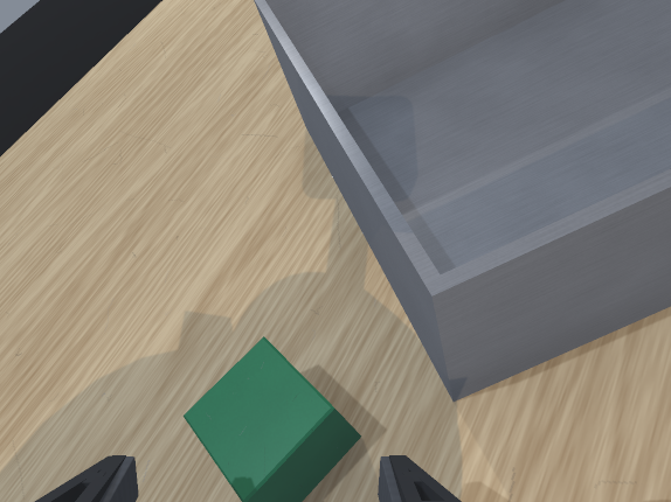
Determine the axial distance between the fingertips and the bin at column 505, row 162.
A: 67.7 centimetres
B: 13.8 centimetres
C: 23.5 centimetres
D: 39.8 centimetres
B
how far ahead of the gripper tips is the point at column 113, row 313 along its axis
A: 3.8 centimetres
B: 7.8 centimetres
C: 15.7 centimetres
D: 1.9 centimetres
C
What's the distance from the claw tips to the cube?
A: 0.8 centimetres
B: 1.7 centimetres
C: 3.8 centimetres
C
